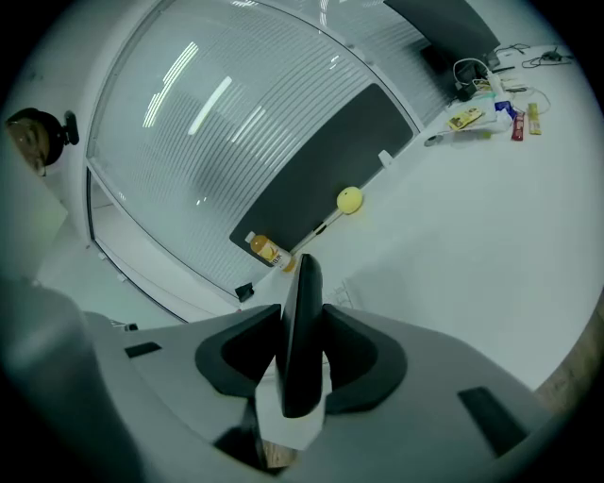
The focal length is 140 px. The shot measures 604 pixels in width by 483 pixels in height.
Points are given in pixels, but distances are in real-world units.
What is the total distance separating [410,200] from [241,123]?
54.3cm

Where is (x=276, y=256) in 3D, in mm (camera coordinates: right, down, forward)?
(-94, 60, 470)

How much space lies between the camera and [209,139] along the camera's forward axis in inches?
15.36

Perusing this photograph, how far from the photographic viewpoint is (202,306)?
55.81 inches

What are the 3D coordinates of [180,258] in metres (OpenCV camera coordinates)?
(-0.667, 0.107, 0.627)

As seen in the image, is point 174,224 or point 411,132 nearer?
point 411,132

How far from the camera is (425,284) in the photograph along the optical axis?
0.519ft

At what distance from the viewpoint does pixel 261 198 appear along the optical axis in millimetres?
470

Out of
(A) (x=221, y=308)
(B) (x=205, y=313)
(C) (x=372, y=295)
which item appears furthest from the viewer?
(A) (x=221, y=308)

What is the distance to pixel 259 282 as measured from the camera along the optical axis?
0.677m

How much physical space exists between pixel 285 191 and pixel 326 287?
0.326 m

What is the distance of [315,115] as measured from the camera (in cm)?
36.9

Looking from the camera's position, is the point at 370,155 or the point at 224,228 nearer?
the point at 370,155

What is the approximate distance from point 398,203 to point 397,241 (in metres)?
0.109

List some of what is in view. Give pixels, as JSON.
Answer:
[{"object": "mouse", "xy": [300, 330]}]

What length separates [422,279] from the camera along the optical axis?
0.165 m

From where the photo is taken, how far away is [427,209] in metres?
0.218

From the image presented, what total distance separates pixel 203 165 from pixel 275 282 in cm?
52.8
